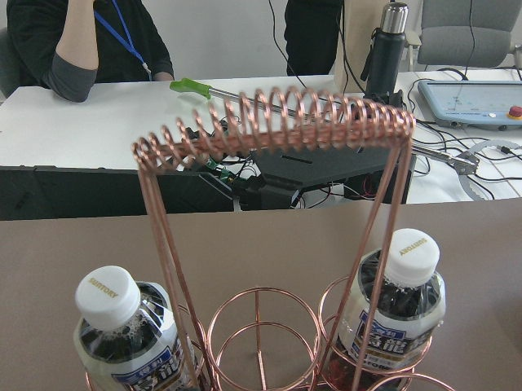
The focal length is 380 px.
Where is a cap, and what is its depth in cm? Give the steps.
Position in the image: (108, 292)
Edges: (91, 271), (124, 324)
Size in pixels = √((124 − 91)² + (324 − 271)²) = 62 px
True size ≈ 3.3 cm
Depth = focal length × true size ÷ size in pixels = 380 × 3.3 ÷ 62 = 20.2 cm
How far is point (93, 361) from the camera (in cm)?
20.8
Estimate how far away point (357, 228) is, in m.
0.519
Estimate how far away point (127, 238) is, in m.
0.510
